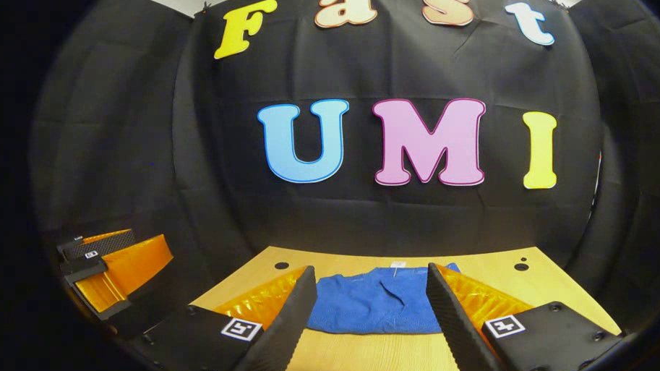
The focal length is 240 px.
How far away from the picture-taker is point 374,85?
66.7 cm

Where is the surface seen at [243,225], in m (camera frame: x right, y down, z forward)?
(-0.386, 0.203, 0.959)

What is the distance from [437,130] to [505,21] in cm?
61.4

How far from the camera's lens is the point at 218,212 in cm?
93.9

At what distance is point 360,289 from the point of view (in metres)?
0.600

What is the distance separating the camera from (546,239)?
1.898 feet

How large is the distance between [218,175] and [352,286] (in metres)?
0.725

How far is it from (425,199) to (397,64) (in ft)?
1.679

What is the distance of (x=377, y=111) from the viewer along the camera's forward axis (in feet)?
2.234

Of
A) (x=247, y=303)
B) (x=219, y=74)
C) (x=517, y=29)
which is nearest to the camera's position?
(x=247, y=303)

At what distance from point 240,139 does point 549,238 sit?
1.302m

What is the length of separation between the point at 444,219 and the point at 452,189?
0.120 metres

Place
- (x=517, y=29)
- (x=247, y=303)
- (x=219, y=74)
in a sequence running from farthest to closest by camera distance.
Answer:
(x=219, y=74) > (x=517, y=29) > (x=247, y=303)

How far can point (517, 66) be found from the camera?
49.3 centimetres

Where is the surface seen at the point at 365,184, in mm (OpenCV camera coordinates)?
(115, -5, 750)

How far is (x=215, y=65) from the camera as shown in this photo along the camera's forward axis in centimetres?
80.9

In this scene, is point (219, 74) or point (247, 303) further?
point (219, 74)

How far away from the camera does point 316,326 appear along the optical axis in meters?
0.439

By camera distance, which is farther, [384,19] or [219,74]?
[219,74]

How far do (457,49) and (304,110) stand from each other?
0.578 m

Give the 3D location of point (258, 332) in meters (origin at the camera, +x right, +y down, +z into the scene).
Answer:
(-0.031, 0.065, 0.071)

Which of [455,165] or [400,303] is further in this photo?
[455,165]

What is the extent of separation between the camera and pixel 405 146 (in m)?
0.678
